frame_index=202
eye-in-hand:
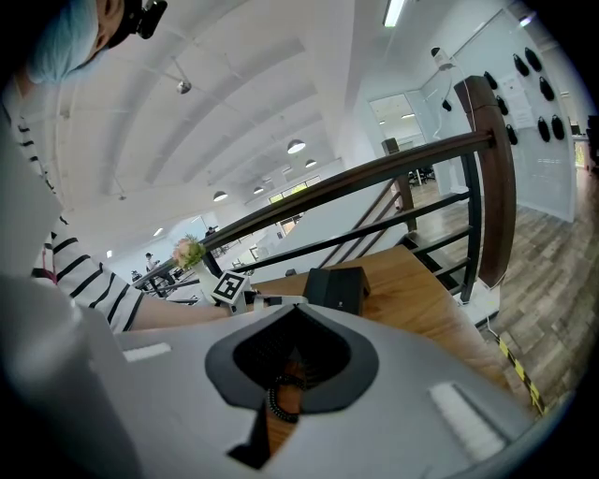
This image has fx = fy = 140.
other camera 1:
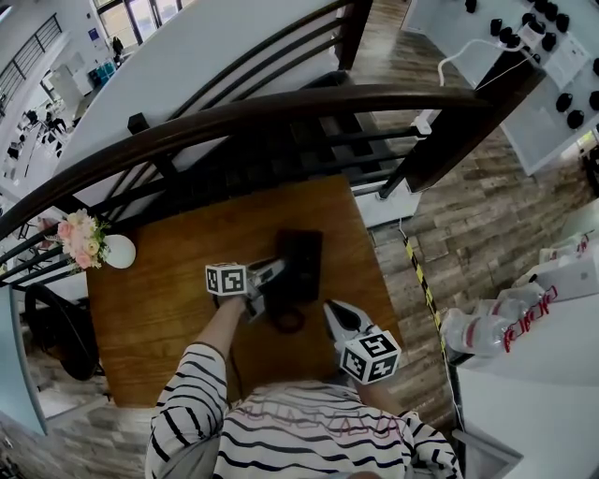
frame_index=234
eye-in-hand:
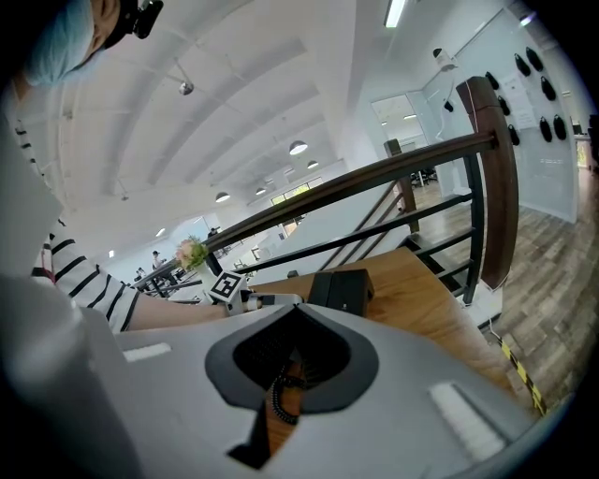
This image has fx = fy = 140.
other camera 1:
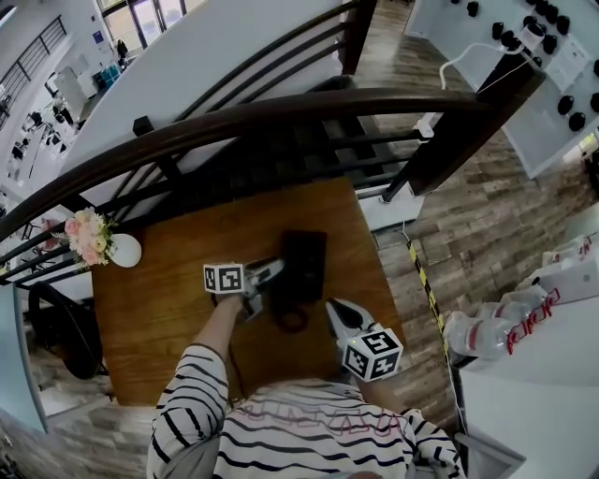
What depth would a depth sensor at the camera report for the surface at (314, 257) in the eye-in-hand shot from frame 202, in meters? ~2.28 meters.
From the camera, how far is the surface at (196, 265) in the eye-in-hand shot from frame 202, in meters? ~0.60 meters.
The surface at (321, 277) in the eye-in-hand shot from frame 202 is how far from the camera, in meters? ~0.33 meters.
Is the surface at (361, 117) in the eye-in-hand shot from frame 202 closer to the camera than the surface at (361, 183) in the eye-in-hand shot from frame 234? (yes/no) No.
